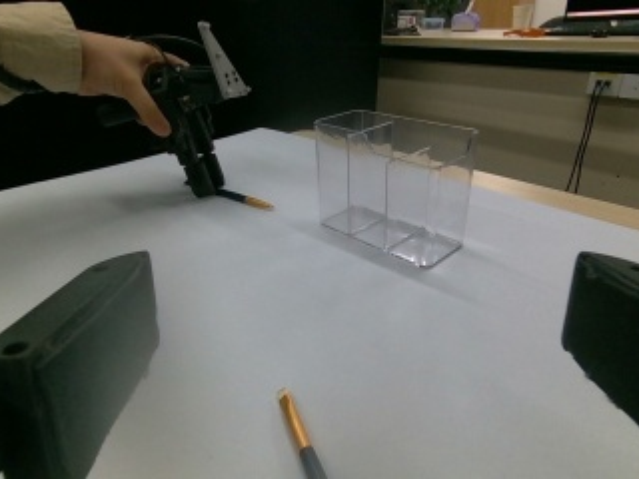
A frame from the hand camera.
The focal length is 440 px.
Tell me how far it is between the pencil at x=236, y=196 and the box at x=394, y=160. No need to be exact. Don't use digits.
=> twenty-two centimetres
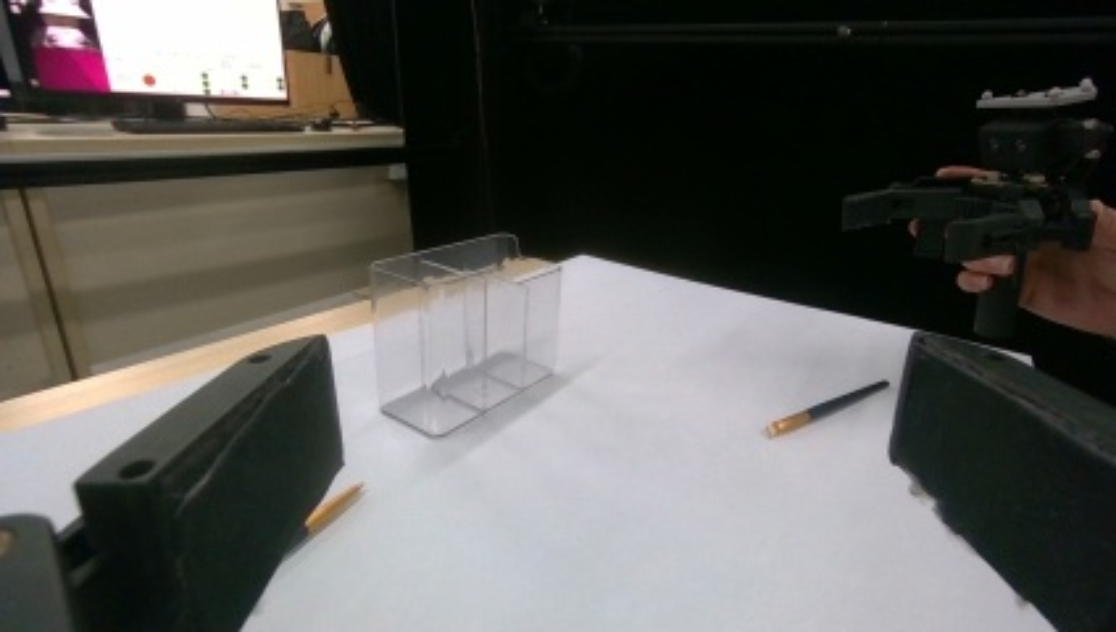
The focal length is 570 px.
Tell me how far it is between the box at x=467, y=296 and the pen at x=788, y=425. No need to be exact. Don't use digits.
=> twenty-three centimetres
